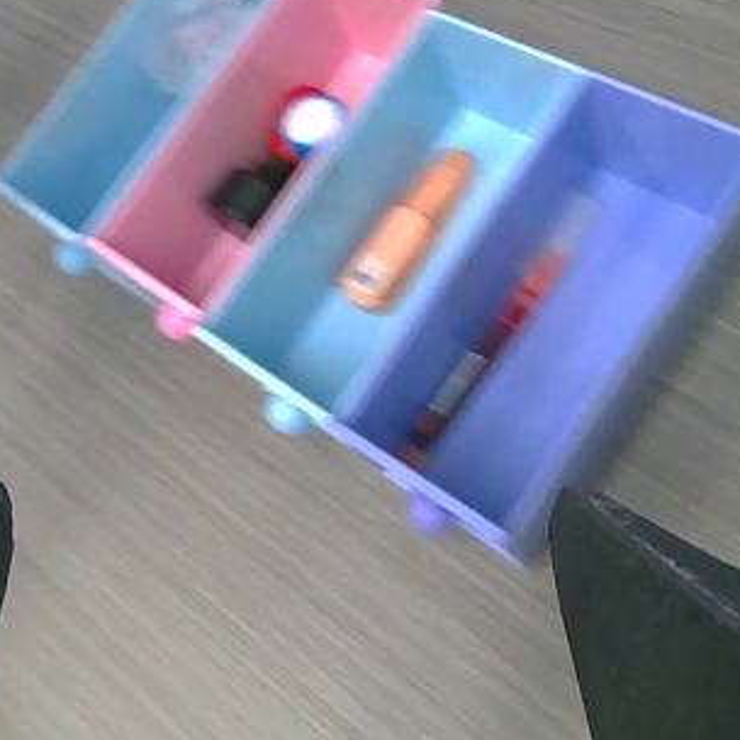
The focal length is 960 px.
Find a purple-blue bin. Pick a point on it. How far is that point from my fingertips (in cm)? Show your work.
Where the fingertips would meet: pixel (275, 508), depth ≈ 14.9 cm
Purple-blue bin: pixel (665, 176), depth ≈ 38.4 cm
Forward = object depth - fingertip depth = 38.4 - 14.9 = 23.5 cm
Right of the fingertips ≈ 15.3 cm
Down from the fingertips ≈ -10.6 cm
Total distance = sqrt(forward^2 + right^2 + down^2) = sqrt(23.5^2 + 15.3^2 + (-10.6)^2) = 30.0 cm
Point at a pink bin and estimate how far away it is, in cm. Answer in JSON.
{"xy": [342, 23], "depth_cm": 46.2}
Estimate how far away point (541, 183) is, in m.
0.375
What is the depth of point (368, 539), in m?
0.408
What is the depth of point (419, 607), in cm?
39.0
